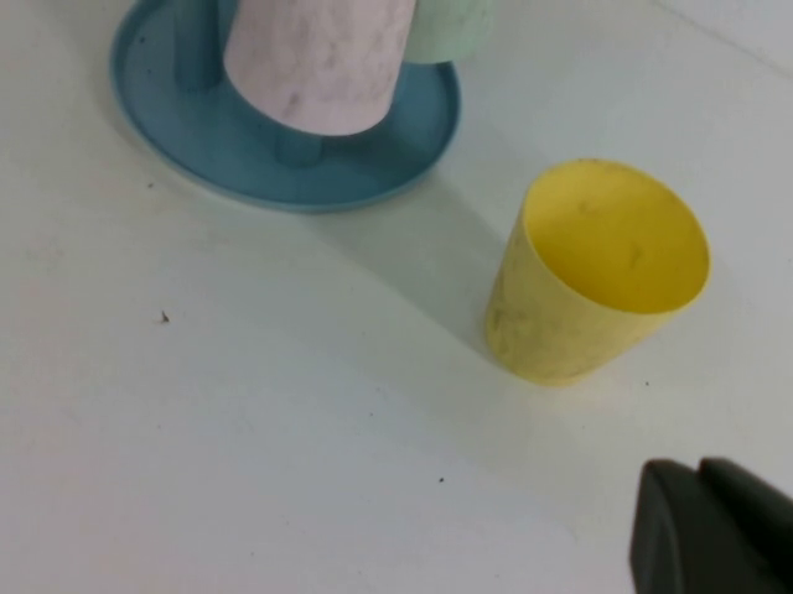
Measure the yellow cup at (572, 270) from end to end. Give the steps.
Actual size ≈ 10.0 cm
Opposite edges: (487, 337), (673, 194)
Size in pixels = sqrt((673 - 487)^2 + (337 - 194)^2) = 235 px
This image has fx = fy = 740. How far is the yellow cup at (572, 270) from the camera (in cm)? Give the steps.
Distance from the camera = focal length * actual size / size in pixels = 740 * 10.0 / 235 = 31.5 cm
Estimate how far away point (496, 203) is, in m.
0.404
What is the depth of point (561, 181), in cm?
31.1
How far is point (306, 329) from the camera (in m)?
0.339
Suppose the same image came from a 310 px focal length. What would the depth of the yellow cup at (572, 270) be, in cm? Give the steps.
Distance from the camera = focal length * actual size / size in pixels = 310 * 10.0 / 235 = 13.2 cm
